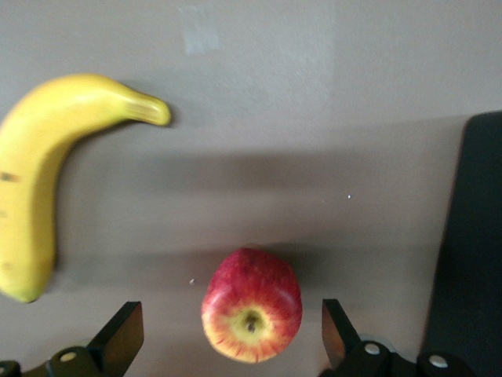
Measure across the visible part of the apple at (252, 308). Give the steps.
Real size: about 7.2 cm
Endpoints: (230, 357), (276, 257)
Apparent size = sqrt((276 - 230)^2 + (357 - 257)^2) = 110 px
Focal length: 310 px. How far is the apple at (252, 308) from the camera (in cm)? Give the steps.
Distance = focal length * real size / apparent size = 310 * 7.2 / 110 = 20.3 cm
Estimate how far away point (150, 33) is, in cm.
20.6
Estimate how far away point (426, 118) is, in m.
0.215
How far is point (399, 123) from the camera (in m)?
0.216
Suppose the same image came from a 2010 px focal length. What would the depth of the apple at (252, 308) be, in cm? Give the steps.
Distance = focal length * real size / apparent size = 2010 * 7.2 / 110 = 131.6 cm
